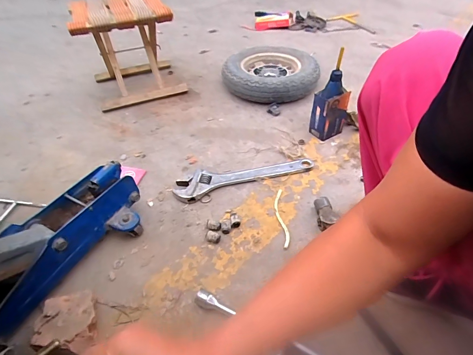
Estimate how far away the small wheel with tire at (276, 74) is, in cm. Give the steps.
Opposite edges: (221, 74), (320, 74)
True span across the view ≈ 35.6 cm
Span in the image = 320 - 221 = 99 px
Focal length ≈ 300 px
Distance = focal length × true span / span in the image = 300 × 35.6 / 99 = 107.9 cm
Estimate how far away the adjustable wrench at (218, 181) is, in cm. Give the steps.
Opposite edges: (175, 197), (311, 159)
True span across the view ≈ 37.5 cm
Span in the image = √((311 - 175)² + (197 - 159)²) = 141 px
Distance = focal length × true span / span in the image = 300 × 37.5 / 141 = 79.8 cm
